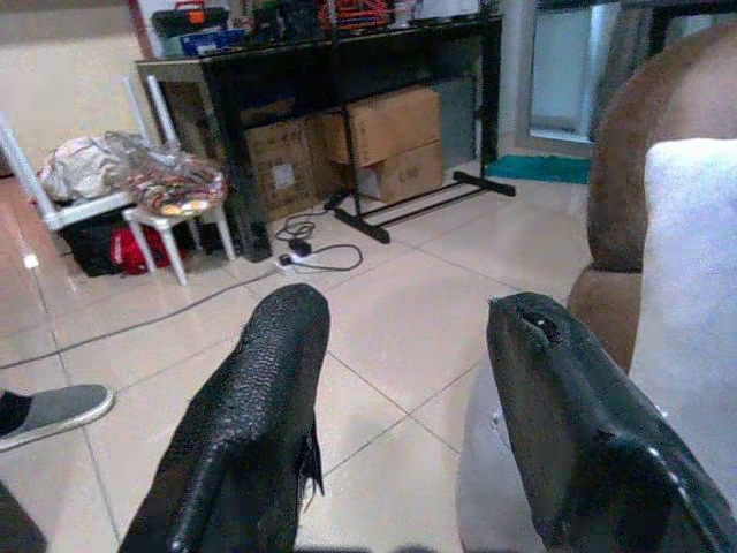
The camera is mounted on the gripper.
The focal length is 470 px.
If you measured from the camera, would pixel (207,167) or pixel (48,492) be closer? pixel (48,492)
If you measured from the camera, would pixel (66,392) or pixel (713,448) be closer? pixel (713,448)
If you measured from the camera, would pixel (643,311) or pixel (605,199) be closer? pixel (643,311)
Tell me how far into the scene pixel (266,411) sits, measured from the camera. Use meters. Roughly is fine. about 0.06 metres
